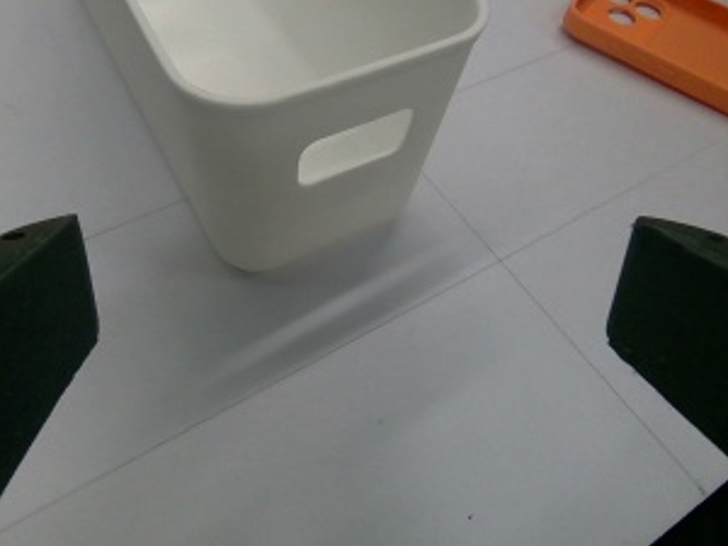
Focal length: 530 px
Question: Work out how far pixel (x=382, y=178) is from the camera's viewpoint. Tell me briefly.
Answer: The z-distance from the camera to pixel (x=382, y=178) is 19.2 cm.

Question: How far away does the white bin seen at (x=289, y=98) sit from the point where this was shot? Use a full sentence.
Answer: Relative to the camera, the white bin seen at (x=289, y=98) sits at a depth of 13.0 cm.

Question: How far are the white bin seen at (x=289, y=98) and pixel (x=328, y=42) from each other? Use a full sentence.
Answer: The straight-line distance between the white bin seen at (x=289, y=98) and pixel (x=328, y=42) is 13.7 cm.

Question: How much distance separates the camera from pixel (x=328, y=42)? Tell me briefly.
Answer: Pixel (x=328, y=42) appears at a camera distance of 25.1 cm.

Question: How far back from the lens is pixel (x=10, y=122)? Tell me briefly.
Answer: Pixel (x=10, y=122) lies at roughly 23.5 cm from the camera.

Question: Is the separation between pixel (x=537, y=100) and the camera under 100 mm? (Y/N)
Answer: N

